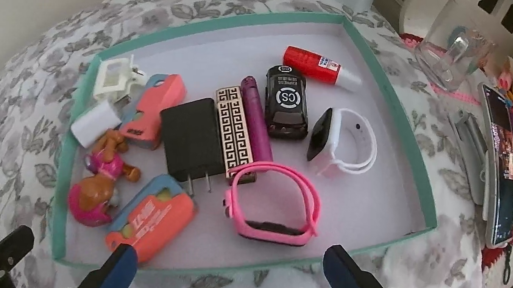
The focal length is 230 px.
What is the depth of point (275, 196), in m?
0.166
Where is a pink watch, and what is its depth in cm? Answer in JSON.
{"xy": [256, 230], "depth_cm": 13.9}
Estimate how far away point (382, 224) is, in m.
0.147
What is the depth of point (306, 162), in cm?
17.1
